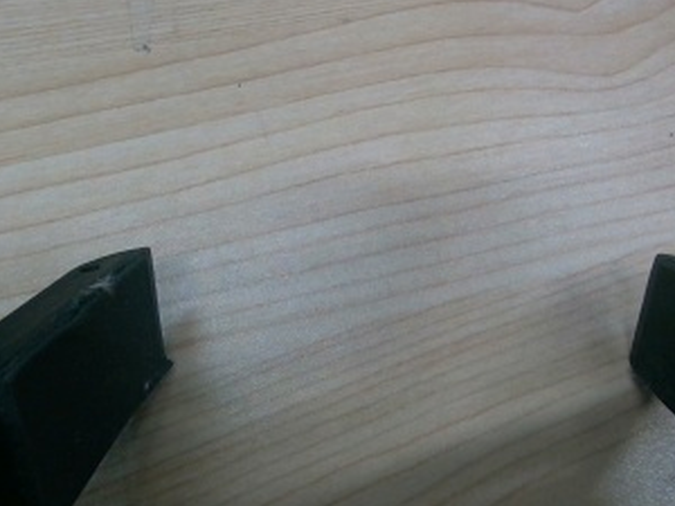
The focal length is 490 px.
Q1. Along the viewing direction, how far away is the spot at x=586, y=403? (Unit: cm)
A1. 9.4cm.

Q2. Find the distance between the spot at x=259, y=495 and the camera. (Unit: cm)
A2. 9.0cm.

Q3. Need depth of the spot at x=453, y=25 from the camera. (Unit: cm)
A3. 13.5cm.

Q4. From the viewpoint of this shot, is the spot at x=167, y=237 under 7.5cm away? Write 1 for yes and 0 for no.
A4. 0

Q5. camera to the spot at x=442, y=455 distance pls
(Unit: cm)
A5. 9.2cm.

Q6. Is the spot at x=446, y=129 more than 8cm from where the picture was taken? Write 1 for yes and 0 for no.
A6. 1

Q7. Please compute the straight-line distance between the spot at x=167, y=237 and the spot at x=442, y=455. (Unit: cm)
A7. 7.5cm.

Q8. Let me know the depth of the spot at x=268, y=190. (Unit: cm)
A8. 11.6cm.

